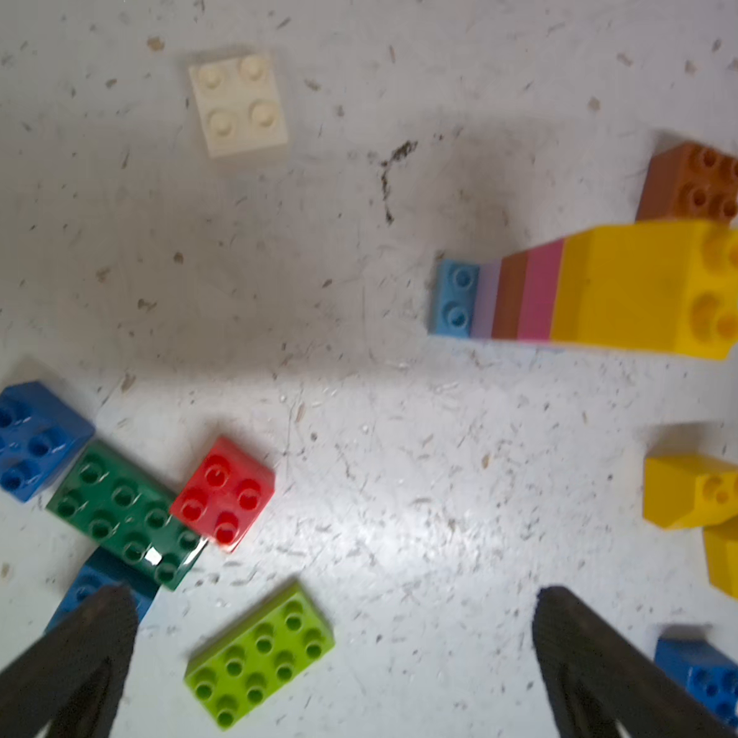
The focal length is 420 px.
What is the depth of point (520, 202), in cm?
19.3
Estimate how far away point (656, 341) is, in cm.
10.7
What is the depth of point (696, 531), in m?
0.219
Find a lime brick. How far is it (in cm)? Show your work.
Location: (259, 653)
Endpoints: (198, 701), (318, 608)
Apparent size = sqrt((318 - 198)^2 + (701 - 608)^2) = 152 px
True size: about 6.4 cm
Depth = focal length * true size / apparent size = 420 * 6.4 / 152 = 17.7 cm
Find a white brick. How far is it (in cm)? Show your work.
Location: (237, 104)
Endpoints: (197, 114), (279, 95)
Apparent size = sqrt((279 - 197)^2 + (114 - 95)^2) = 84 px
True size: about 3.2 cm
Depth = focal length * true size / apparent size = 420 * 3.2 / 84 = 16.0 cm
